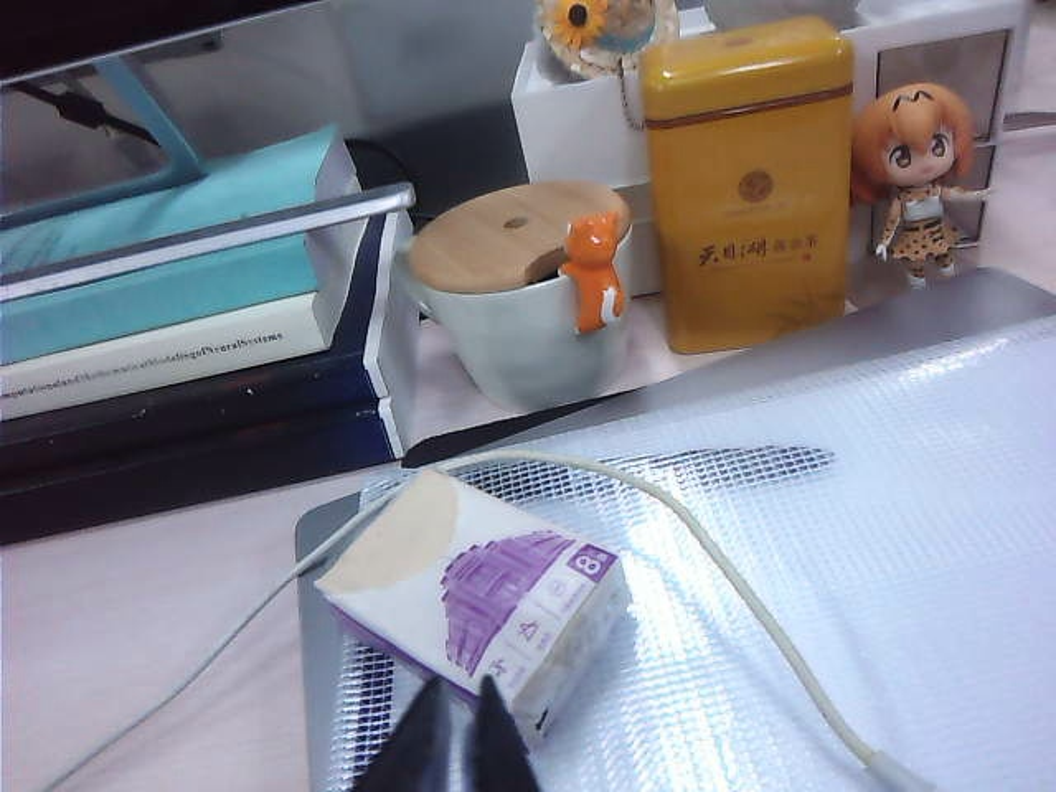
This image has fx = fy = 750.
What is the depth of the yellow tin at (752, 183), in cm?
31.8
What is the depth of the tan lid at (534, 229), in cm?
33.9
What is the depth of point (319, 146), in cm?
45.0
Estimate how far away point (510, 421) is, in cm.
35.3
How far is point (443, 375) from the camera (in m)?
0.400
